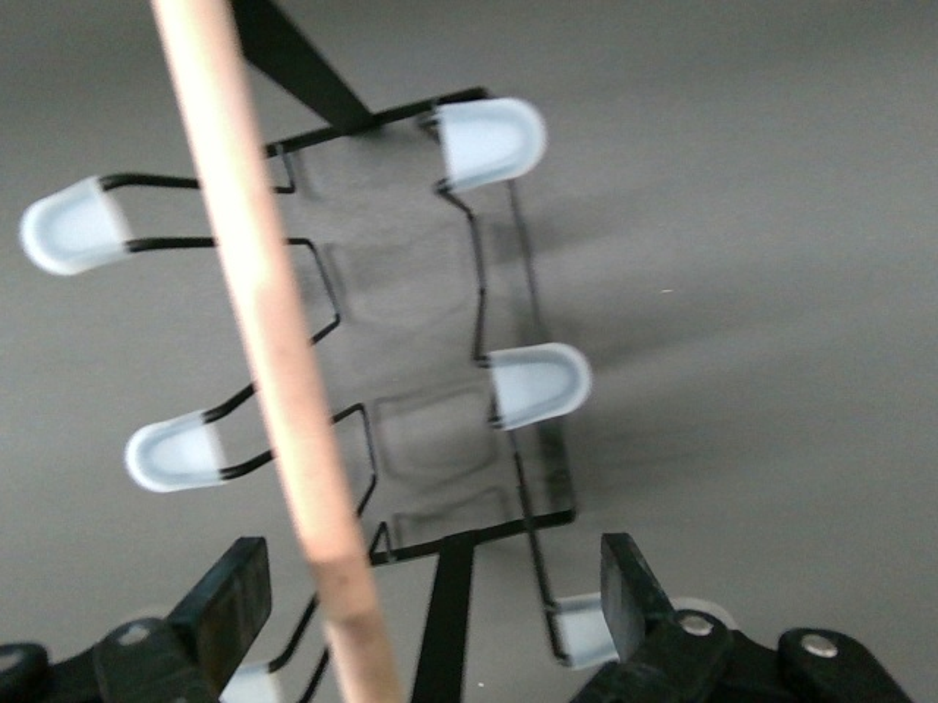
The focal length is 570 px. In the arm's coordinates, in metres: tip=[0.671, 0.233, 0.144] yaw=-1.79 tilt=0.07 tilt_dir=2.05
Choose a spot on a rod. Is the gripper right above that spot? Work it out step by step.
Rod: pixel (271, 352)
Going straight down, the gripper lands at: (469, 435)
Offset right in the image ≈ -0.030 m
Offset up in the image ≈ 0.069 m
Image right, in the arm's axes = (cos(yaw), sin(yaw)) = (cos(-1.79), sin(-1.79)) = (-0.217, -0.976)
Image up, in the arm's axes = (-sin(yaw), cos(yaw)) = (0.976, -0.217)
Move = offset right · image right + offset up · image up = -0.030 · (-0.217, -0.976) + 0.069 · (0.976, -0.217) = (0.074, 0.014) m
Goal = tip + move = (0.671, 0.233) + (0.074, 0.014) = (0.745, 0.247) m
Distance to move = √(0.074² + 0.014²) = 0.075 m
Lined up (within 0.02 m)? 0.075 ≥ 0.02, so no
